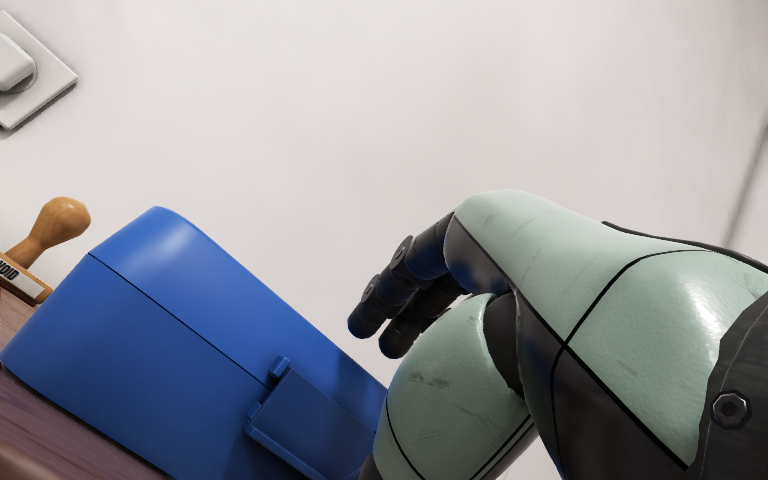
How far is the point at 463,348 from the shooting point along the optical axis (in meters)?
0.088

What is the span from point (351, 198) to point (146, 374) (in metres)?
0.479

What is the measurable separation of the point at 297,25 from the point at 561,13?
551mm

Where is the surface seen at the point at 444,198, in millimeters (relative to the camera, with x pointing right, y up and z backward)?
(91, 62, -706)

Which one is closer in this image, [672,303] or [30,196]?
[672,303]

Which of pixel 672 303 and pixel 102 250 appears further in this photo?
pixel 102 250

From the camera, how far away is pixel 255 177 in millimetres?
564

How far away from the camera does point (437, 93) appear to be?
28.32 inches

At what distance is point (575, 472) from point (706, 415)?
0.073 feet

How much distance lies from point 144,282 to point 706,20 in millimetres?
1472

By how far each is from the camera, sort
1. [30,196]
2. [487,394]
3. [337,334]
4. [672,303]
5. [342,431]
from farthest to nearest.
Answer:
[337,334] > [30,196] > [342,431] > [487,394] > [672,303]

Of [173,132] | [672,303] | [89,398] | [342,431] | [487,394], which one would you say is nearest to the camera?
[672,303]

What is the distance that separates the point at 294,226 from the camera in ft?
1.912

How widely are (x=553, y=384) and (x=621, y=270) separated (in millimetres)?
20

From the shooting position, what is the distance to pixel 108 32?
0.500 metres

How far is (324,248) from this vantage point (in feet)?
1.969

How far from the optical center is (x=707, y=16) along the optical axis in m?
1.188

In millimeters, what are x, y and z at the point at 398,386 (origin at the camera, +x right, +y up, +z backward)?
(3, -30, -97)

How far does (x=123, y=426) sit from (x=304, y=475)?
6.9 centimetres

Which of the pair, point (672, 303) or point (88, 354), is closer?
point (672, 303)

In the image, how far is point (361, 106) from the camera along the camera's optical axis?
649 millimetres

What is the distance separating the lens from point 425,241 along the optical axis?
160 millimetres

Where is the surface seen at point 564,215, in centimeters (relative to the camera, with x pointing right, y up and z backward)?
(3.9, 0.5, -10.2)
